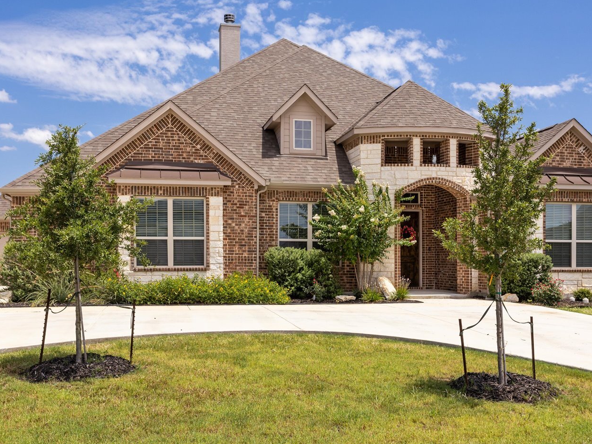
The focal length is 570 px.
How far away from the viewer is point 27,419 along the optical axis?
19.9 ft

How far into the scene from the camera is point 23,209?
7.98m

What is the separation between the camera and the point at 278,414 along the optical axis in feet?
20.0

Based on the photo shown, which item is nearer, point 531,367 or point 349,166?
point 531,367

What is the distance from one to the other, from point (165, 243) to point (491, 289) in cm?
930

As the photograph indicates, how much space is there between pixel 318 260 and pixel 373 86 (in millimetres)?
9818

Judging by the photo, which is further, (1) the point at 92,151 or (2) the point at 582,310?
(1) the point at 92,151

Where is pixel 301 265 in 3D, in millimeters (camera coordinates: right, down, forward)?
(169, 1254, 16653)

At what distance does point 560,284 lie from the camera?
17.6 m

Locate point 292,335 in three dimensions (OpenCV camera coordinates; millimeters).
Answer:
(-66, 2021, 10154)

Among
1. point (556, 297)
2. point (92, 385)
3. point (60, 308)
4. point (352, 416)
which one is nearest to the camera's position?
point (352, 416)

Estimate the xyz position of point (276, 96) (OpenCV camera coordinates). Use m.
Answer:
(-0.74, -4.85, 21.97)

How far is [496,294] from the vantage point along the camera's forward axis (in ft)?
23.1

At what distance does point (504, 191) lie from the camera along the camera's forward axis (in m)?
6.82

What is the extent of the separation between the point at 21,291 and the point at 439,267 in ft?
42.6

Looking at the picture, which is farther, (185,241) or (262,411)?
(185,241)

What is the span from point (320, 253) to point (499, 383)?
10289mm

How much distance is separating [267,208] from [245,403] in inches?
460

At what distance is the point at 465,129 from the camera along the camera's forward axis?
689 inches

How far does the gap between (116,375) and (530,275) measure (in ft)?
44.6

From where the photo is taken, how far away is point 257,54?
2429 centimetres

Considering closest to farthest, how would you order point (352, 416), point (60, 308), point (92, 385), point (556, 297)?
1. point (352, 416)
2. point (92, 385)
3. point (60, 308)
4. point (556, 297)

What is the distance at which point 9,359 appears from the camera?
849 cm
